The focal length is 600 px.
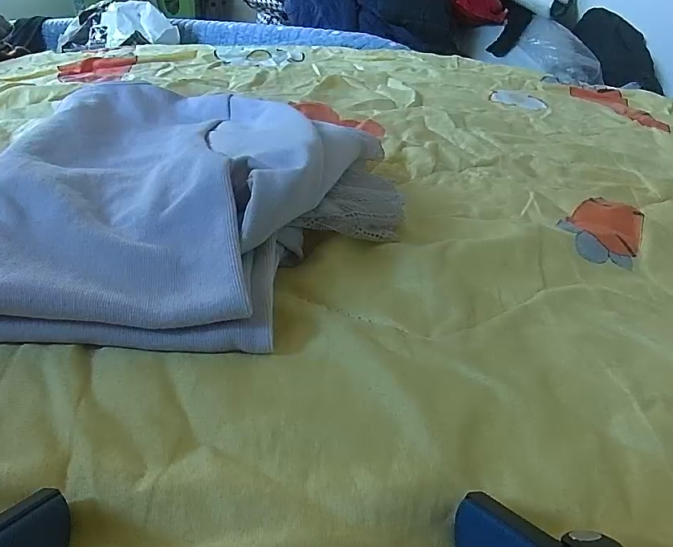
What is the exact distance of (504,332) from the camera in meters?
0.212

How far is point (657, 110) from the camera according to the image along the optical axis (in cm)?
64.8

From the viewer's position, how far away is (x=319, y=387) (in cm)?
17.9

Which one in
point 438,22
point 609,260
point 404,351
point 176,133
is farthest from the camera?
point 438,22

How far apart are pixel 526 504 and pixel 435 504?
0.083 ft

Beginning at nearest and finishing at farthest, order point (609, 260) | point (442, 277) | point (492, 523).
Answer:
point (492, 523) < point (442, 277) < point (609, 260)

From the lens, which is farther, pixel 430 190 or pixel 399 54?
pixel 399 54

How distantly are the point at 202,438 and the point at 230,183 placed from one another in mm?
100

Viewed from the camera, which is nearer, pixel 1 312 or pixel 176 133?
pixel 1 312

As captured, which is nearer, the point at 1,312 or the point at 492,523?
the point at 492,523

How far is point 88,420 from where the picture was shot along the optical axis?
0.159 meters

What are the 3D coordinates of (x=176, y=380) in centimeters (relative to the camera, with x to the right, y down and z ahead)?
(-4.9, 3.3, 17.7)

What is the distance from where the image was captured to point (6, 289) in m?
0.180

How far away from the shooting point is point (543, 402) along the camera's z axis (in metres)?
0.180

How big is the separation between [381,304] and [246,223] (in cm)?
5.8

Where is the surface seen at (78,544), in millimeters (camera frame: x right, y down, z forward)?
(-62, 64, 124)

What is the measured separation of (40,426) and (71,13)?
7.916 feet

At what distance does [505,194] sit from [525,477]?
210 mm

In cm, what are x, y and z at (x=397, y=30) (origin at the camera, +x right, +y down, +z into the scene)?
(16.7, -62.5, 144.8)

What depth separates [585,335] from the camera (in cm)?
21.6

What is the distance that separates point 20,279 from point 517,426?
16.9 cm

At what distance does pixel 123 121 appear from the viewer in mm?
336

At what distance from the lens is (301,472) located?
5.88 inches
